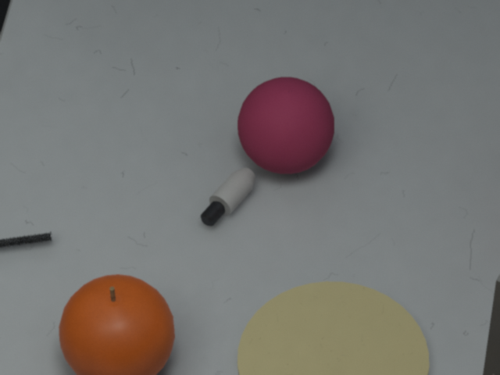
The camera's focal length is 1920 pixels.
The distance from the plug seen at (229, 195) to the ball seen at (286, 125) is fifty-three millimetres.
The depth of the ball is one thousand ninety-one millimetres.
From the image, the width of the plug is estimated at fifteen millimetres.
